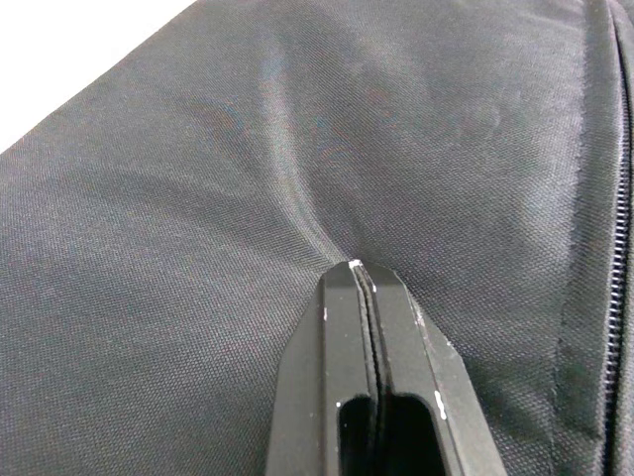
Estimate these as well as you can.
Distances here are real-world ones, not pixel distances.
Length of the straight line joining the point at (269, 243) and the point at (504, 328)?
about 6.0 cm
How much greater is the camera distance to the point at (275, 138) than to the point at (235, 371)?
about 4.0 cm
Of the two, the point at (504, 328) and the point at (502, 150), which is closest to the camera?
the point at (504, 328)
